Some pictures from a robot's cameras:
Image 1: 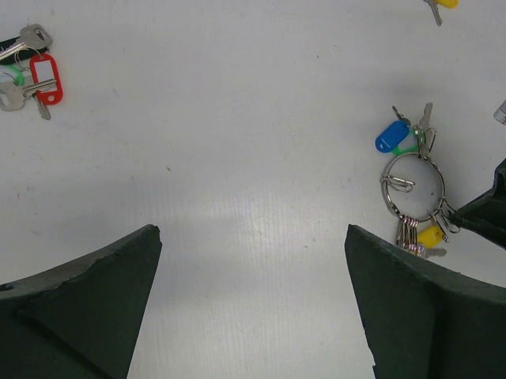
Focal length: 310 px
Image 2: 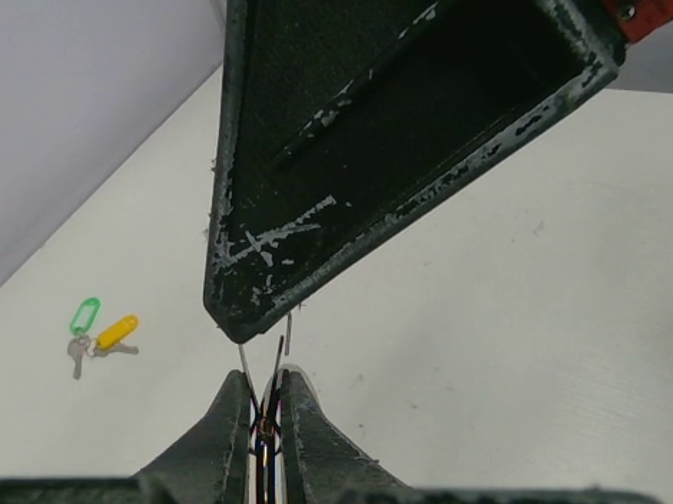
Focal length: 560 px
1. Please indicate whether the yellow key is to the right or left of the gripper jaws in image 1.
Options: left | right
right
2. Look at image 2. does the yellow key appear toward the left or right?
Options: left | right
left
